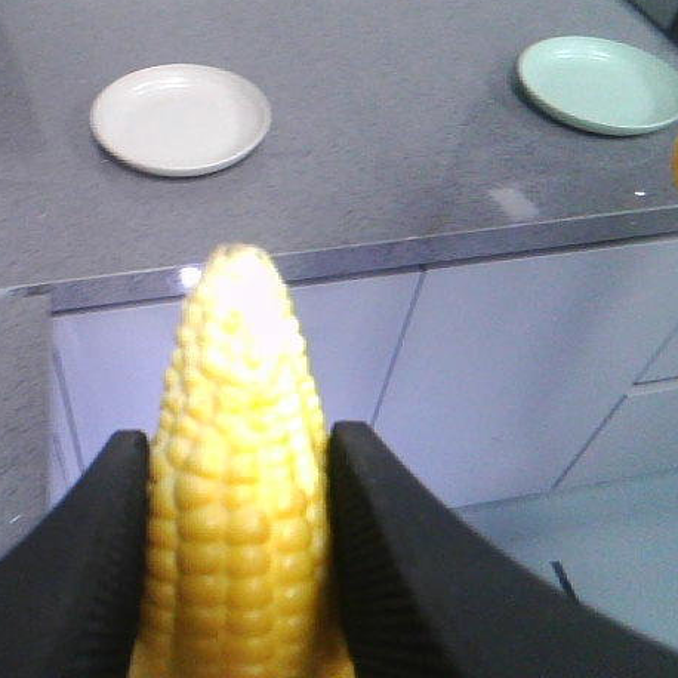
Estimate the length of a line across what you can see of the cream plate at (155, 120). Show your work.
Actual span ≈ 20.1 cm
Edge pixels: (91, 120), (270, 120)
Apparent span = 270 - 91 = 179 px
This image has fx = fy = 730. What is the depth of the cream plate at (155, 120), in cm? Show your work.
Distance from the camera = focal length · actual span / apparent span = 730 · 20.1 / 179 = 82.0 cm
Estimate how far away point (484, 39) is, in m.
1.00
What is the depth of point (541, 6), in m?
1.07
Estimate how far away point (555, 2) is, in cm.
107.9
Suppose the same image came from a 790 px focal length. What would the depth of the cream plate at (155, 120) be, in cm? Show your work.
Distance from the camera = focal length · actual span / apparent span = 790 · 20.1 / 179 = 88.7 cm
